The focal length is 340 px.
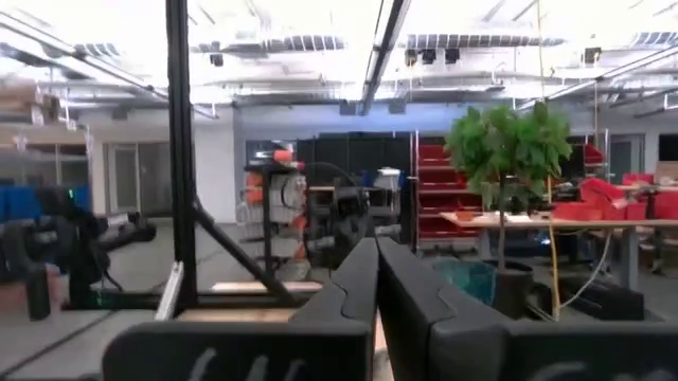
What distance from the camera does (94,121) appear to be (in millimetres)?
4928

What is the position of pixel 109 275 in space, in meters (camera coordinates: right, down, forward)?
(-0.566, 0.205, 0.828)

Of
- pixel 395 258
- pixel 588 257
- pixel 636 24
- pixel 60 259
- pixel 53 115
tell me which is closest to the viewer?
pixel 395 258

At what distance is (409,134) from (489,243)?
230.2 centimetres

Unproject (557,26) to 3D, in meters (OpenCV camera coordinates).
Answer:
(2.665, -2.026, 4.136)

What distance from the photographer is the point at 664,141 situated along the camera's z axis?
16.092ft

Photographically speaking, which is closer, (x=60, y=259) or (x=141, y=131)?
(x=60, y=259)

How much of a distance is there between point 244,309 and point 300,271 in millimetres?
2803

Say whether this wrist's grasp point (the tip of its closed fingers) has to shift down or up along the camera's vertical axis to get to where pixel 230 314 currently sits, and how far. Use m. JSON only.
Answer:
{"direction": "down", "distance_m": 0.247}

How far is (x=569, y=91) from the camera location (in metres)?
5.057

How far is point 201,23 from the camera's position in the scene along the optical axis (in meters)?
4.034

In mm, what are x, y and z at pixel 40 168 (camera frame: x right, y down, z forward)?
(-3790, -294, 4264)

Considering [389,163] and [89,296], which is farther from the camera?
[389,163]

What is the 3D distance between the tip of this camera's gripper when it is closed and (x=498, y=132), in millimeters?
569

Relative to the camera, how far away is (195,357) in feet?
0.117

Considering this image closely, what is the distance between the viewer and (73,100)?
4873 mm

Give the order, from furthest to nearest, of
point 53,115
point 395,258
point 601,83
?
point 601,83 > point 53,115 > point 395,258

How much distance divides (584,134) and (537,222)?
3.731 metres

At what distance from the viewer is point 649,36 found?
13.667 ft

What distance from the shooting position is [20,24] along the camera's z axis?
368.3cm

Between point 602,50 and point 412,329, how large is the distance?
5.811 m

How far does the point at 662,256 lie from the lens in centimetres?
354.3

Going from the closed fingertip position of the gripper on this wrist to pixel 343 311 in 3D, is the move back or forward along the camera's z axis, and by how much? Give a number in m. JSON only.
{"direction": "back", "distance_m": 0.048}

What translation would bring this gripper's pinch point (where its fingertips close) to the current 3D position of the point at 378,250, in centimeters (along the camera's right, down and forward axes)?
(0.0, -0.2, -1.5)

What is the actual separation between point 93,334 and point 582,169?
16.518 feet

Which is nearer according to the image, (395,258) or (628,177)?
(395,258)

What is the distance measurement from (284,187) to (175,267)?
228.2cm
